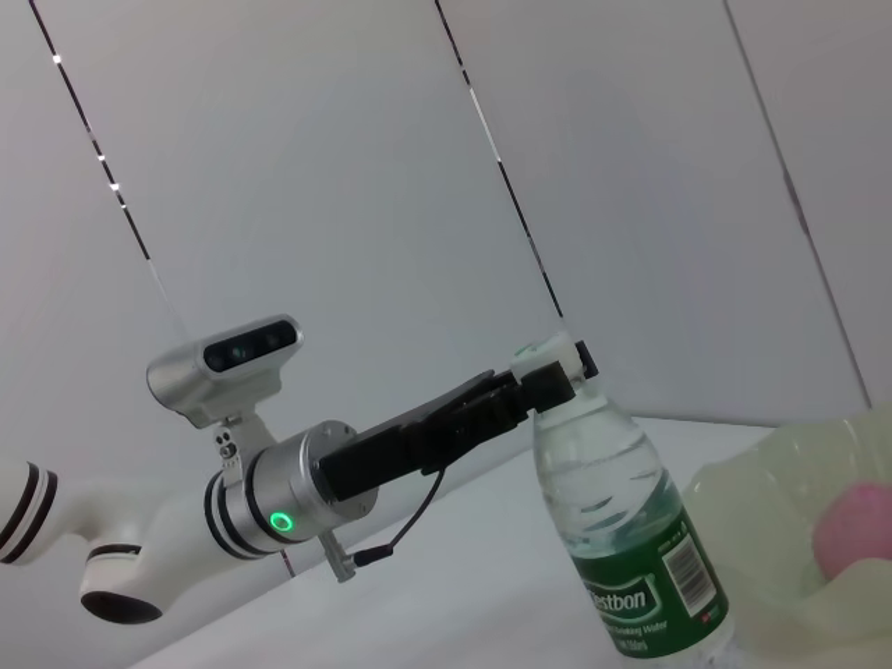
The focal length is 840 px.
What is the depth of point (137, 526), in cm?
49.6
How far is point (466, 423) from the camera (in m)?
0.410
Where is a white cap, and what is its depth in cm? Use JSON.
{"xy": [559, 349], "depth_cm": 38.6}
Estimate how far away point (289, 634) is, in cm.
73.2
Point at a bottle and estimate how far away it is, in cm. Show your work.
Location: (615, 505)
Opposite edges: (562, 538), (675, 487)
Size in the image = √((675 − 562)² + (538 − 487)²) = 124 px
Actual size ≈ 5.8 cm
Distance = focal length × actual size / size in the image = 840 × 5.8 / 124 = 39.3 cm
